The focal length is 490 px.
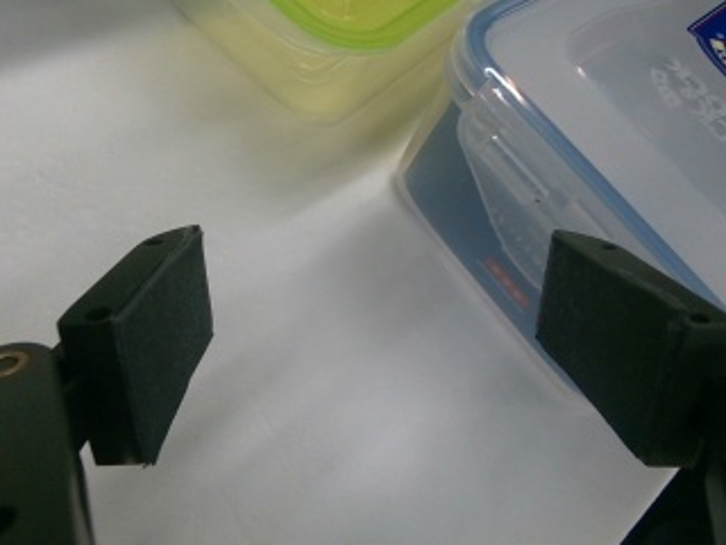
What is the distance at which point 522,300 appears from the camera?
0.539ft

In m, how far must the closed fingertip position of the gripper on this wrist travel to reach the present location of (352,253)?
0.060

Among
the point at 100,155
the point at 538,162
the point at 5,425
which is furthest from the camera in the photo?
the point at 100,155

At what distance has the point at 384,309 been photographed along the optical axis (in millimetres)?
163

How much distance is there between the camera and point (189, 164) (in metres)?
0.163

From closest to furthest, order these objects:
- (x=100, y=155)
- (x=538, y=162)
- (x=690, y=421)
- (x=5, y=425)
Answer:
1. (x=5, y=425)
2. (x=690, y=421)
3. (x=538, y=162)
4. (x=100, y=155)

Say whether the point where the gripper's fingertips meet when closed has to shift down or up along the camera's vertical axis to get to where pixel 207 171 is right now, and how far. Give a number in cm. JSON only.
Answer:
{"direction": "up", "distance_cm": 3.0}

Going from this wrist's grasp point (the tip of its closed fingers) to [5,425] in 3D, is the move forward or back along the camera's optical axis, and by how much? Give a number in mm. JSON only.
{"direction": "back", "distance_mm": 53}

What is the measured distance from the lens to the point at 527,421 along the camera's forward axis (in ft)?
0.530

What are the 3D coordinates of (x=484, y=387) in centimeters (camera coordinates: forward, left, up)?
(16.2, -3.9, -3.7)

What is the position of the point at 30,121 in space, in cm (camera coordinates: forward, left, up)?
(15.3, 10.7, 4.9)

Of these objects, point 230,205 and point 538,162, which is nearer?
point 538,162

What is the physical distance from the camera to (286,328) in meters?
0.151

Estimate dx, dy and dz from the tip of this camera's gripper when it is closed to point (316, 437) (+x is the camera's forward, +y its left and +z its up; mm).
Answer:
(32, 14, -52)

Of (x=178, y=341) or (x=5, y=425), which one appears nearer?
(x=5, y=425)

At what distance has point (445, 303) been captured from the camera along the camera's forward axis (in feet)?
0.560

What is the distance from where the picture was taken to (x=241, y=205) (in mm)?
163

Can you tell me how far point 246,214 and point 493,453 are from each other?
109 millimetres

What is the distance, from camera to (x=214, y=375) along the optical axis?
139mm

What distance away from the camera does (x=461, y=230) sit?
0.169 metres

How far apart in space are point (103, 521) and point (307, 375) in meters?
0.063

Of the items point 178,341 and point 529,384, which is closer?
point 178,341

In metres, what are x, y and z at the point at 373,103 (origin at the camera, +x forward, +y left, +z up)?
(0.198, -0.004, 0.068)

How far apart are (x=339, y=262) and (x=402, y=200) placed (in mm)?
37

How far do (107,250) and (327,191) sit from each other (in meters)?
0.074

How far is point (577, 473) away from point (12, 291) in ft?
0.583

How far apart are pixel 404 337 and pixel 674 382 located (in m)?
0.091
